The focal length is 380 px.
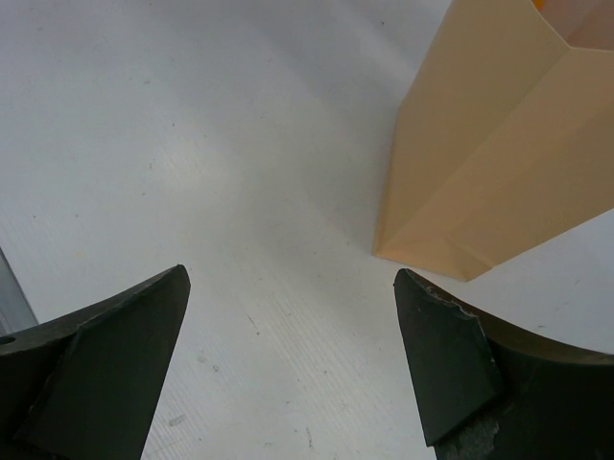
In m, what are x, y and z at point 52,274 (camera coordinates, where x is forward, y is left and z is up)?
(0.344, 0.236, -0.036)

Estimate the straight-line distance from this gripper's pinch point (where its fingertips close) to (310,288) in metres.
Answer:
0.23

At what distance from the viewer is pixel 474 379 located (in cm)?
8.3

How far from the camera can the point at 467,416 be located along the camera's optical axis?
0.09 metres

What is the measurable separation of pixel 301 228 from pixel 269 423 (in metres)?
0.19

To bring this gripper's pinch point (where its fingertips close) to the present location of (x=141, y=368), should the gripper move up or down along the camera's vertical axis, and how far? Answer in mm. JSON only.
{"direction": "down", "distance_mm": 21}

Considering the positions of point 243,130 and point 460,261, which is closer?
point 460,261

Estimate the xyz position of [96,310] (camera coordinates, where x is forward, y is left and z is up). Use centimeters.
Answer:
(9.6, 5.4, -1.9)

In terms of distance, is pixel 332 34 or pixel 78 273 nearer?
pixel 78 273

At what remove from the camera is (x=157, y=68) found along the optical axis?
443 mm

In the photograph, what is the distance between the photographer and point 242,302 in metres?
0.36

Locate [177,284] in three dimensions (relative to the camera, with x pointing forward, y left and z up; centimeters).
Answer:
(13.5, 4.7, -1.8)

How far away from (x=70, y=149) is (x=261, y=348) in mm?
287

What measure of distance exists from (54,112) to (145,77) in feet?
0.34

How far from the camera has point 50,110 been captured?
40.3 cm

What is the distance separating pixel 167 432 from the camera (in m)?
0.31

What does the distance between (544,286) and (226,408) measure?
36.1 cm

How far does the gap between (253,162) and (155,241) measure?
0.13 metres

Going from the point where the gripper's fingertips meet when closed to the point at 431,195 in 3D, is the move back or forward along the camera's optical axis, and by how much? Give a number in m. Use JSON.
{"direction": "forward", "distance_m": 0.124}

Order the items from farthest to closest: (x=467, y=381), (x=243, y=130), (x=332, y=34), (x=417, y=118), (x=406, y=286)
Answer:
(x=332, y=34), (x=243, y=130), (x=417, y=118), (x=406, y=286), (x=467, y=381)

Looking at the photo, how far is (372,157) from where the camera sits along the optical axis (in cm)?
44.3

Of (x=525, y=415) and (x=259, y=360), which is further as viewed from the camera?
(x=259, y=360)

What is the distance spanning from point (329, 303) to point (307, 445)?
0.419 ft

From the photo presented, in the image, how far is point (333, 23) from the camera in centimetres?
51.2

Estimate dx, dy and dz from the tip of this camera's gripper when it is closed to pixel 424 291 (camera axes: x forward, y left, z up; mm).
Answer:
(-32, -43, -1)

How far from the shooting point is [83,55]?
434mm

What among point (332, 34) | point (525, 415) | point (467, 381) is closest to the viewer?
point (525, 415)
